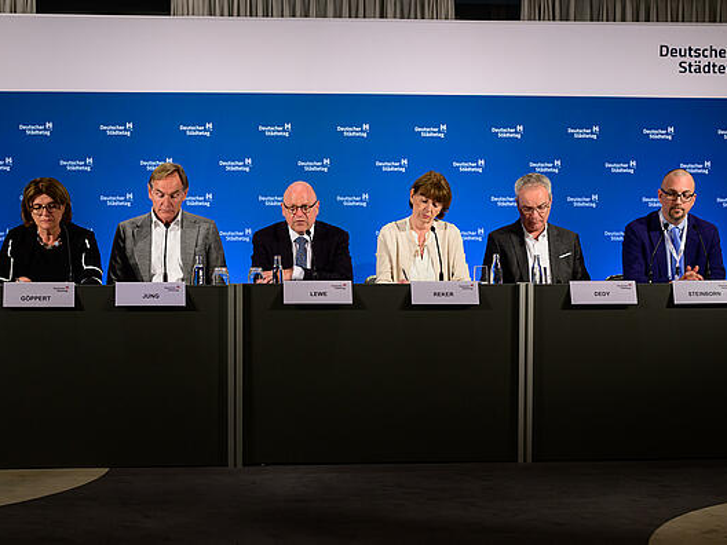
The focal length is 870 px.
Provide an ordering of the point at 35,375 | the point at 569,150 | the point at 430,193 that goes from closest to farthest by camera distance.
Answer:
the point at 35,375
the point at 430,193
the point at 569,150

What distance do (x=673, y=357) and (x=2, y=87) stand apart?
15.7 ft

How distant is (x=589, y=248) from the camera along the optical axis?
6333 millimetres

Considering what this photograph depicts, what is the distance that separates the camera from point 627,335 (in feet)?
13.0

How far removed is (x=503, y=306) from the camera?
3.93 meters

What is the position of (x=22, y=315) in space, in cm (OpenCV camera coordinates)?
(-148, 19, 377)

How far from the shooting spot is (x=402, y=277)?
522 centimetres

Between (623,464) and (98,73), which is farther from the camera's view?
(98,73)

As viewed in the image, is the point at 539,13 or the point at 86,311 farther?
the point at 539,13

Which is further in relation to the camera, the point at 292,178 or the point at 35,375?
the point at 292,178

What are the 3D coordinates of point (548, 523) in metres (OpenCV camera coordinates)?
(0.63, 0.85, 2.95)

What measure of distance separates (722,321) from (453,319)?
125cm

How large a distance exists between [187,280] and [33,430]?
1889mm

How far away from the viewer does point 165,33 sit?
6136 millimetres

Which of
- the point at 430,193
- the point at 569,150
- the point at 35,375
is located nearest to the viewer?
the point at 35,375

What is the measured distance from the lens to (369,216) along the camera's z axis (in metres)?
6.26

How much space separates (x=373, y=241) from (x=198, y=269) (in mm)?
2426

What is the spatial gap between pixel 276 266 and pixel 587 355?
1.47 metres

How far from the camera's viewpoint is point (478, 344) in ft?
12.8

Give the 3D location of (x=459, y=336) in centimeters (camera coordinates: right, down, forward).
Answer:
(43, 29, 391)

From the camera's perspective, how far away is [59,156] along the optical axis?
20.2 feet

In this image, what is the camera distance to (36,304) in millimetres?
3761

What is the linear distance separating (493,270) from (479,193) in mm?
2198
